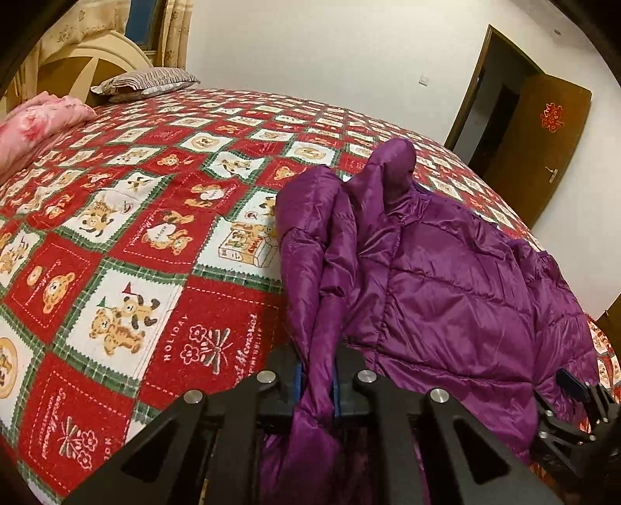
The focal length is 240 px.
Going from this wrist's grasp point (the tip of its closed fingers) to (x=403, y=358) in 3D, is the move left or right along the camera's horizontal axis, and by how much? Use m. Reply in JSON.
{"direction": "right", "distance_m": 0.058}

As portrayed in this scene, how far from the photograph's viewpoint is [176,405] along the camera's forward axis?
5.8 centimetres

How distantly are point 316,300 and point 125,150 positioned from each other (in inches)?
16.28

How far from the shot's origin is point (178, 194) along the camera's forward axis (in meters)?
0.218

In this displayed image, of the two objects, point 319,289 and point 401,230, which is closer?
point 319,289

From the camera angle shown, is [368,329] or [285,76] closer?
[368,329]

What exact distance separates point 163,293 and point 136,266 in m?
0.039

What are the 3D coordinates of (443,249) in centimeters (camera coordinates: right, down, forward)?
(12.4, -1.7, 20.1)

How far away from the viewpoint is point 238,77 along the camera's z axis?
133.9 centimetres

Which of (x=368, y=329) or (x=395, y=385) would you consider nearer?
(x=395, y=385)

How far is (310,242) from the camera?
5.45 inches

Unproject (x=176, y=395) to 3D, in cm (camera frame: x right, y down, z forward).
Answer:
(-7.2, 6.7, 9.7)

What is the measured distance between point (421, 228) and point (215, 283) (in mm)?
187

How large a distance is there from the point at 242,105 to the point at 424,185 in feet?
1.932

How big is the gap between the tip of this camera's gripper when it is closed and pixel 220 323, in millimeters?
56

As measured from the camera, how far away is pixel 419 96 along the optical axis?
147.4 centimetres

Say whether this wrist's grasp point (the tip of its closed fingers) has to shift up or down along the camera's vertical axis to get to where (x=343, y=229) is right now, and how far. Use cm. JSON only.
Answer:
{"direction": "up", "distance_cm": 6.0}

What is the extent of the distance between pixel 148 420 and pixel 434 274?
22.2 cm

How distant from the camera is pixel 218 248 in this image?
0.181 metres

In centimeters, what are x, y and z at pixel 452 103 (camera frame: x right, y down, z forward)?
(125.0, -146.7, 147.6)

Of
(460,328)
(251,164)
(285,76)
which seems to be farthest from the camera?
(285,76)

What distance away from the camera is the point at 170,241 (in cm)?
17.4

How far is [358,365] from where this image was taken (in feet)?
0.287

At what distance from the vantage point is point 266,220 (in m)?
0.218

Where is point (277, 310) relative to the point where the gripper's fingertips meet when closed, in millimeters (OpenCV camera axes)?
(-23, -7, 23)

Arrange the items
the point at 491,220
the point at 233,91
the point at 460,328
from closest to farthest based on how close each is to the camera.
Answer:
the point at 460,328
the point at 491,220
the point at 233,91

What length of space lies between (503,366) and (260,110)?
76.3 centimetres
